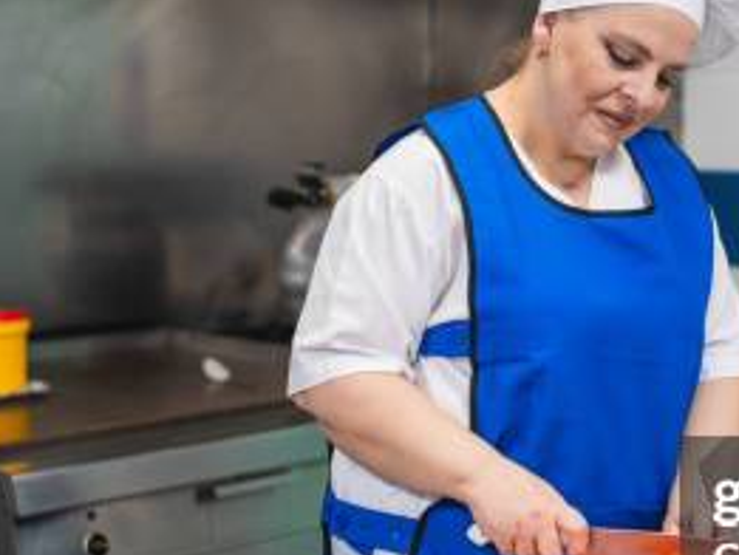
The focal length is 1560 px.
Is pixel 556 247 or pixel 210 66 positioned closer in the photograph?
pixel 556 247

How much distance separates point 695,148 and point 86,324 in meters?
1.47

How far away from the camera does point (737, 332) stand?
2.18 m

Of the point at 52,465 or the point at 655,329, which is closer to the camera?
the point at 655,329

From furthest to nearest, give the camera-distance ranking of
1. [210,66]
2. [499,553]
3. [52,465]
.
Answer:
[210,66] → [52,465] → [499,553]

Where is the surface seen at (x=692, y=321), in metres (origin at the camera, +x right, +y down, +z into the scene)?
(0.44, 0.06, 2.08)

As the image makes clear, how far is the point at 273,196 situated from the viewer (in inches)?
142

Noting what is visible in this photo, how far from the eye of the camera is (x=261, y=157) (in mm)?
3950

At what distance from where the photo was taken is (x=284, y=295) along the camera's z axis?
3755 mm

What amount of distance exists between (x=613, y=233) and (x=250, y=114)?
2034 mm

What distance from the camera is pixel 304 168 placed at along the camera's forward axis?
374 cm

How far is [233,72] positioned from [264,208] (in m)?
0.34

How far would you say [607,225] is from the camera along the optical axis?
2006 mm

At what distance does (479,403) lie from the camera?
196 centimetres

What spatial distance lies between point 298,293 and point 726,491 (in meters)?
2.03

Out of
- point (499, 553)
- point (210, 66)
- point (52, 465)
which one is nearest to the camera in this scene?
point (499, 553)

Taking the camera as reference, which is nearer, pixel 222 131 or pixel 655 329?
pixel 655 329

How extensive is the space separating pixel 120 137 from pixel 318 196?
0.49 metres

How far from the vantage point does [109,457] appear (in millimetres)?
2720

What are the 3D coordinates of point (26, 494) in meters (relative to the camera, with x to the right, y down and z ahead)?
(-0.56, 0.35, 2.61)

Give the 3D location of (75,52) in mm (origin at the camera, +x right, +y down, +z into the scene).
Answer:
(-653, -502, 3592)

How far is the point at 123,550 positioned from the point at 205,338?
0.97 m

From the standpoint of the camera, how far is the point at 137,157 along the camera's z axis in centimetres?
372
